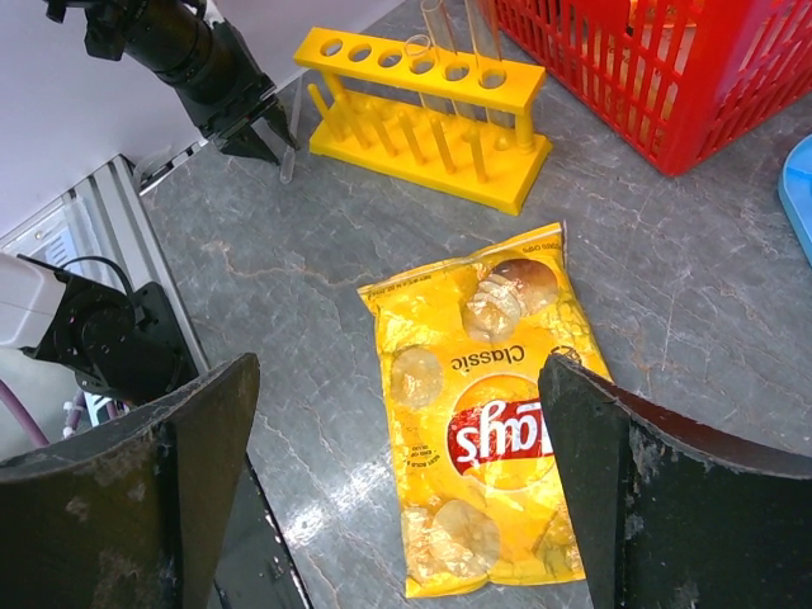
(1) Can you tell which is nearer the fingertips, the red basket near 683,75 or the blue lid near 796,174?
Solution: the red basket
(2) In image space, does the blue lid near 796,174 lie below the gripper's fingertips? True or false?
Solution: false
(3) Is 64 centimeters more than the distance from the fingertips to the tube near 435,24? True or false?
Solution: true
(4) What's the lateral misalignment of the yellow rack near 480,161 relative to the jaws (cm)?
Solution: right: 6.9 centimeters
